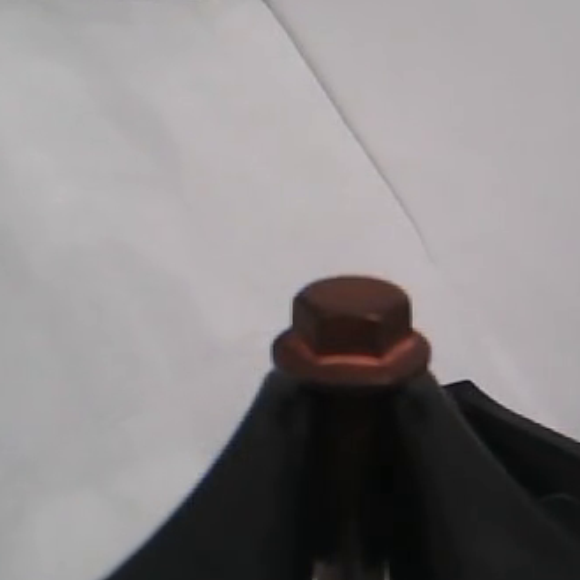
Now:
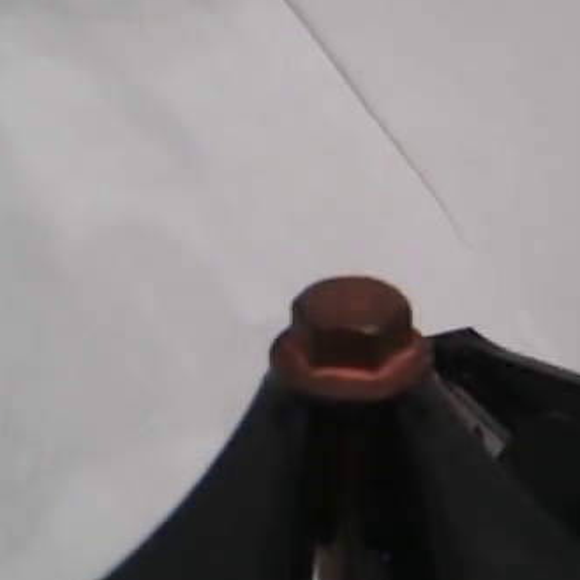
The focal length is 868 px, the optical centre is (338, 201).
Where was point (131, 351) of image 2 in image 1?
[108, 353]
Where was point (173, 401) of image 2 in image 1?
[148, 404]
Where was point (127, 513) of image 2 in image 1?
[99, 515]
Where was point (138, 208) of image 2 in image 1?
[120, 211]
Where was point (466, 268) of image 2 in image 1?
[435, 285]
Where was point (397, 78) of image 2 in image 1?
[378, 94]
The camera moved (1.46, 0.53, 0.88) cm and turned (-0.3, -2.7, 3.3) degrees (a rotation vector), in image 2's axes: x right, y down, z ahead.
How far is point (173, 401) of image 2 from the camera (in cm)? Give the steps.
Match in image 1: (148, 404)
Lens distortion: small
Corrected for the turn = (148, 404) rotated by (0.3, 2.7, -3.3) degrees = (202, 407)
Disparity in x = 202 - 173 = 29 px
Pixels from centre = 202 - 338 = -136 px
Depth = (focal length * move right - pixels from centre * move ahead) / disparity = (868 * 1.46 - (-136) * 0.88) / 29 = (1267.28 - (-119.68)) / 29 = 1386.96 / 29 = 47.8 cm
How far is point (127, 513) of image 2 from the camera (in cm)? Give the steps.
Match in image 1: (99, 515)
Lens distortion: small
Corrected for the turn = (99, 515) rotated by (0.3, 2.7, -3.3) degrees = (161, 518)
Disparity in x = 161 - 127 = 34 px
Pixels from centre = 161 - 338 = -177 px
Depth = (focal length * move right - pixels from centre * move ahead) / disparity = (868 * 1.46 - (-177) * 0.88) / 34 = (1267.28 - (-155.76)) / 34 = 1423.04 / 34 = 41.9 cm
